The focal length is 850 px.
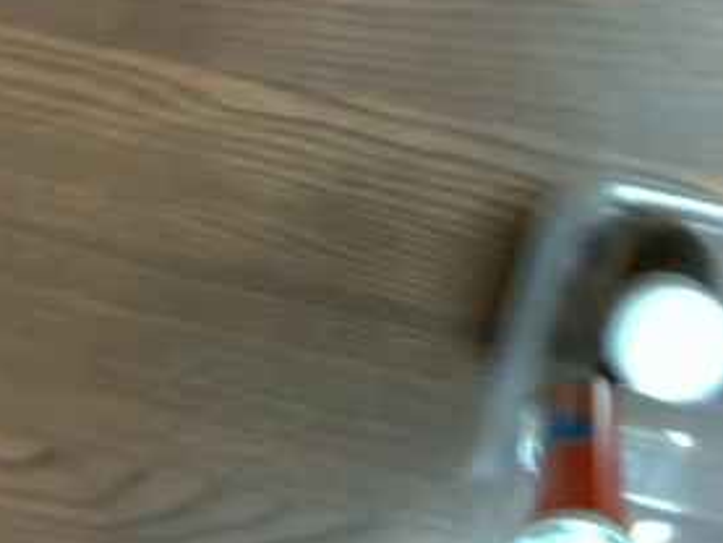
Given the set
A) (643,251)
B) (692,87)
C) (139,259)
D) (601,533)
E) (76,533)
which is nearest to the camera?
(601,533)

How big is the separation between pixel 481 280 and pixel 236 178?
10.0 centimetres

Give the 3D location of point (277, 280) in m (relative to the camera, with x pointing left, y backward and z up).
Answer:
(0.031, -0.334, -0.004)

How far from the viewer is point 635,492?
1.051ft

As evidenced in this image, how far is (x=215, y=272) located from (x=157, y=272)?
2.3 centimetres

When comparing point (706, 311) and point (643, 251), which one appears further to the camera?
point (643, 251)

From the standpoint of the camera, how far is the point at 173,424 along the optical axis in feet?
1.150

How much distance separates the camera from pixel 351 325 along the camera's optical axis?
13.05 inches

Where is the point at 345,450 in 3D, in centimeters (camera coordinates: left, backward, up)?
(0.5, -33.9, -7.1)

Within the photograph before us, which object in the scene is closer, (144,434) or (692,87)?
(692,87)

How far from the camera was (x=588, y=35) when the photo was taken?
0.985ft

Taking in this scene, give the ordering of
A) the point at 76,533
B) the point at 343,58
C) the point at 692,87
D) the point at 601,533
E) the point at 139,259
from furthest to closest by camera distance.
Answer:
the point at 76,533
the point at 139,259
the point at 343,58
the point at 692,87
the point at 601,533

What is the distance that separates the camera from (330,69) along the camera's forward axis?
12.57 inches

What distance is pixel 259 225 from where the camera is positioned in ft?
1.091

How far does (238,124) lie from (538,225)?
0.118 meters

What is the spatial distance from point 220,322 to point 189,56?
10.0 cm

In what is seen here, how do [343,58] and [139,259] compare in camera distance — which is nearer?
[343,58]

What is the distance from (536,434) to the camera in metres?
0.324

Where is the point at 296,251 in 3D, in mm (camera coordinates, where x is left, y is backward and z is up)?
(24, -331, 7)

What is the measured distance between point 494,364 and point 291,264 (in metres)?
0.087

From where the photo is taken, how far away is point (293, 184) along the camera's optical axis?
0.328 metres

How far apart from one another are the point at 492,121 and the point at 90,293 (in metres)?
0.170

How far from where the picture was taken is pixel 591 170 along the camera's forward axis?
1.006ft
